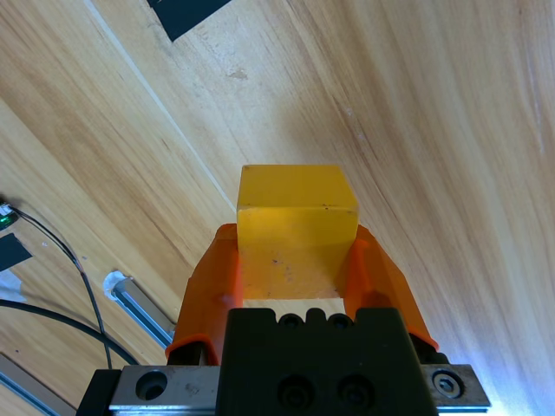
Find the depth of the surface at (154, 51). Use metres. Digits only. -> 0.200
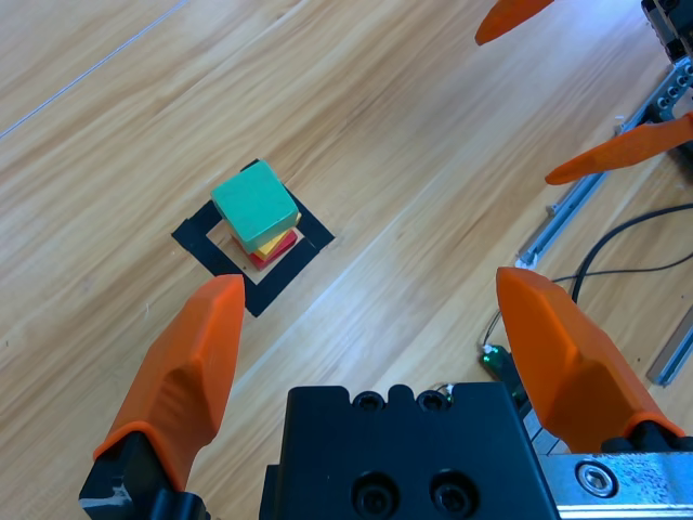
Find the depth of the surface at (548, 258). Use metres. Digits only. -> 0.437
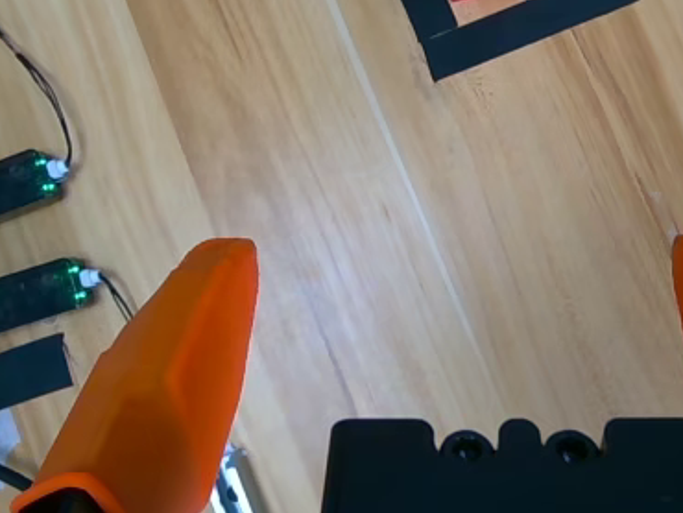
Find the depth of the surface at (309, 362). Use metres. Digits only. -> 0.331
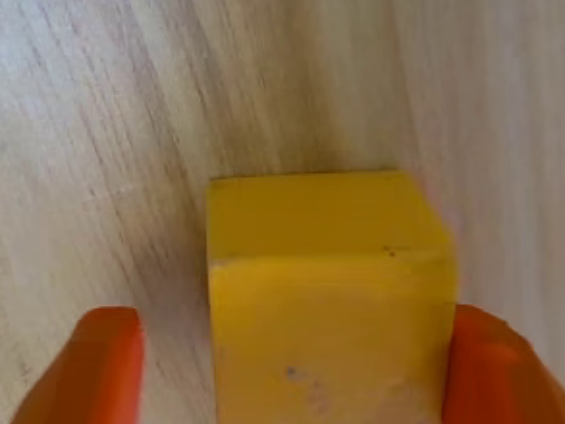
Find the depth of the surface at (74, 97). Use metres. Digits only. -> 0.144
